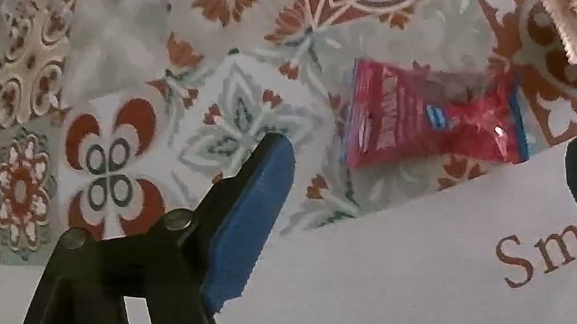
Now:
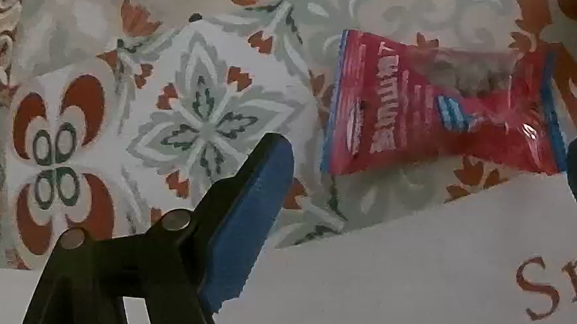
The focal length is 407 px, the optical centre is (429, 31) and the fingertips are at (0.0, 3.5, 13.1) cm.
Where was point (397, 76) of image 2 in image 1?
[396, 92]
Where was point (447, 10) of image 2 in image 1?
[437, 41]
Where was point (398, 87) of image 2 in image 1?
[397, 100]
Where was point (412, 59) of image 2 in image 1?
[409, 79]
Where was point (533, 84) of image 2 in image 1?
[505, 97]
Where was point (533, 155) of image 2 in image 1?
[500, 148]
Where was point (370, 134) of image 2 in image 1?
[376, 137]
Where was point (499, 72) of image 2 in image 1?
[475, 87]
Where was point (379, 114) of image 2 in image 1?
[383, 121]
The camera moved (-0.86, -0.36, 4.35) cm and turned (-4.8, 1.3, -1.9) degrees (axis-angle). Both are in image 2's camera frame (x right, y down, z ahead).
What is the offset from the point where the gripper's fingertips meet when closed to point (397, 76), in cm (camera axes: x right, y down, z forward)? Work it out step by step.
In image 1: (396, 92)
Lens distortion: small
Without the rotation = (396, 92) rotated by (4.8, -1.3, 1.9) degrees = (386, 56)
Shift in y = 56 - 76 = -20 px
Pixels from centre = 56 - 31 = 25 px
Depth = (focal length * move down - pixels from centre * move ahead) / shift = (407 * (-0.36) - 25 * 4.35) / (-20) = (-146.52 - 108.75) / (-20) = -255.27 / (-20) = 12.8 cm
Right of the camera = (x - centre x) * depth / focal length = (397 - 429) * 12.8 / 407 = -1.0 cm
Down from the camera = (y - centre y) * depth / focal length = (76 - 31) * 12.8 / 407 = 1.4 cm
From the fingertips = (right, down, depth) - fingertips = (-1.0, 1.4, 12.8) - (0.0, 3.5, 13.1) = (-1.0, -2.1, -0.3) cm
If I closed now, would that point be between the fingertips? no
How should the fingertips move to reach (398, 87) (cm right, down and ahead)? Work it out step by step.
In image 1: (397, 100)
Lens distortion: small
Without the rotation = (397, 100) rotated by (4.8, -1.3, 1.9) degrees = (386, 64)
Shift in y = 64 - 87 = -23 px
Pixels from centre = 64 - 31 = 33 px
Depth = (focal length * move down - pixels from centre * move ahead) / shift = (407 * (-0.36) - 33 * 4.35) / (-23) = (-146.52 - 143.55) / (-23) = -290.07 / (-23) = 12.6 cm
Right of the camera = (x - centre x) * depth / focal length = (398 - 429) * 12.6 / 407 = -1.0 cm
Down from the camera = (y - centre y) * depth / focal length = (87 - 31) * 12.6 / 407 = 1.7 cm
From the fingertips = (right, down, depth) - fingertips = (-1.0, 1.7, 12.6) - (0.0, 3.5, 13.1) = (-1.0, -1.8, -0.5) cm
If I closed now, would that point be between the fingertips? maybe
